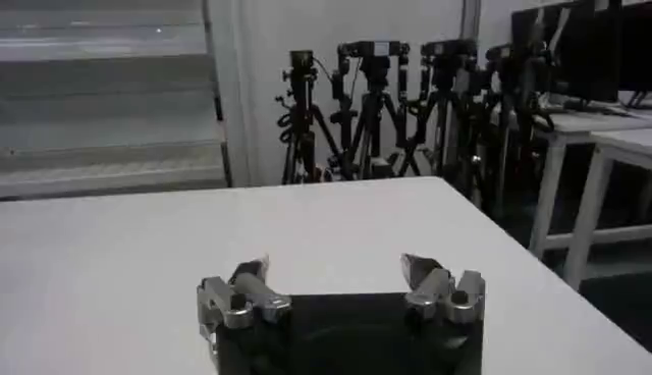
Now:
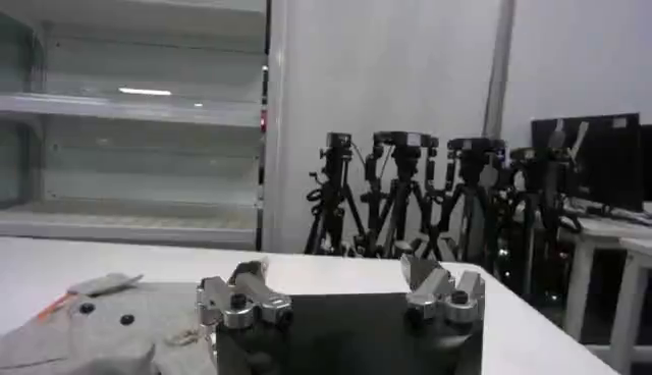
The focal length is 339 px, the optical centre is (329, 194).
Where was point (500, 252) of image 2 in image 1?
[473, 158]
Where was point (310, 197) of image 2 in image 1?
[281, 122]
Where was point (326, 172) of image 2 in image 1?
[292, 95]
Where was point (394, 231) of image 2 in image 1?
[369, 148]
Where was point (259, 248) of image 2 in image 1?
[230, 184]
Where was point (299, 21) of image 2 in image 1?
out of view
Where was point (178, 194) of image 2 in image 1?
[143, 135]
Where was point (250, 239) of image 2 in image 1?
[219, 176]
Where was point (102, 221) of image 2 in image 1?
[65, 174]
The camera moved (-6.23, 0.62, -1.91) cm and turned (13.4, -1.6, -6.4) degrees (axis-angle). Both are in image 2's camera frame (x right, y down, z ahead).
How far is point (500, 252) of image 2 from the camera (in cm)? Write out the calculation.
In image 1: (473, 158)
Lens distortion: small
With the camera's turn undone = (473, 158) rotated by (-13.4, 1.6, 6.4) degrees = (484, 255)
Shift in x = 484 - 500 = -16 px
Pixels from centre = 484 - 329 = 155 px
Depth = (focal length * move right - pixels from centre * move ahead) / shift = (339 * (-6.23) - 155 * (-1.91)) / (-16) = (-2111.97 - (-296.05)) / (-16) = -1815.92 / (-16) = 113.5 cm
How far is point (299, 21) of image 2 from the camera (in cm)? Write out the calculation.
In image 1: out of view, so can't triangulate
Depth by eye ~ 156.1 cm
